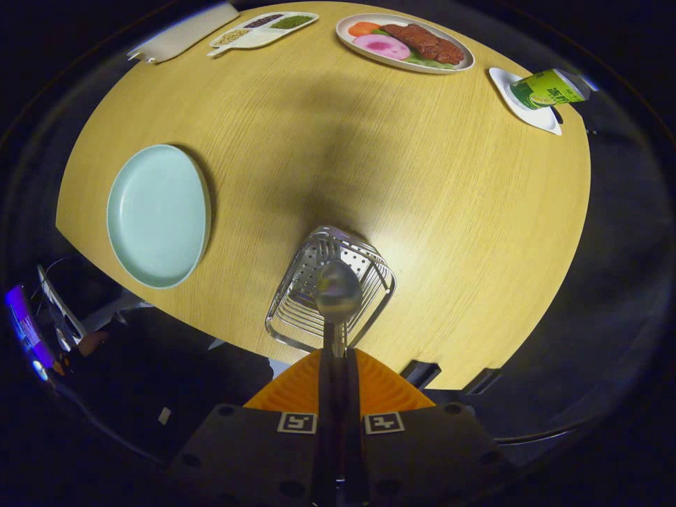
Going straight from the round wooden bench at column 434, row 211 to the surface at column 362, row 201 covers 0.083m.
The depth of the round wooden bench at column 434, row 211 is 0.242m.
The estimated depth of the surface at column 209, row 130 from the camera is 0.222m.
Taking depth into account, the surface at column 209, row 130 and the surface at column 350, row 128 are 0.179m apart.
The estimated depth of the surface at column 483, row 348 from the camera is 0.284m.
The estimated distance from the surface at column 170, row 147 to the surface at column 483, row 348 is 0.560m.
